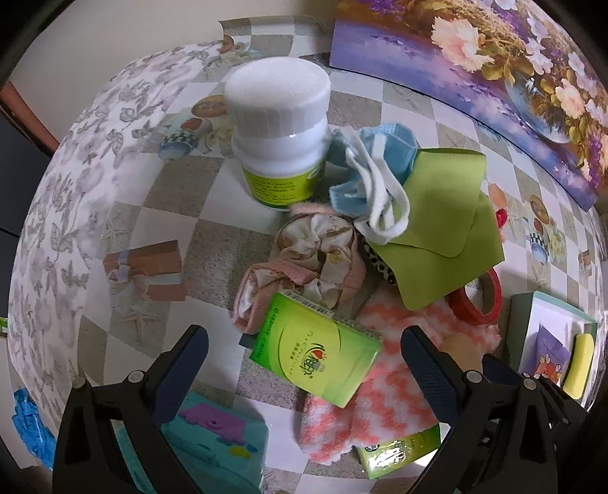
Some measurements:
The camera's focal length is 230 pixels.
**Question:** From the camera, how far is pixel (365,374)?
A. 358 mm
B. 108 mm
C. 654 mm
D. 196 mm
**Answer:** B

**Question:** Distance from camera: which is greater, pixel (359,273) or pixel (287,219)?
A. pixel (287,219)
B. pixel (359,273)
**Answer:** A

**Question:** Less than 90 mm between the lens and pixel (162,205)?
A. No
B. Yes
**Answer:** A

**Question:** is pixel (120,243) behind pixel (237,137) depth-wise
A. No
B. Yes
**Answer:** B

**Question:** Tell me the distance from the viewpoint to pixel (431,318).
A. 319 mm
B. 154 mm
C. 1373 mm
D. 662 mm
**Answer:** B

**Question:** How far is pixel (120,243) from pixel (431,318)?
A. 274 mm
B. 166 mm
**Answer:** A

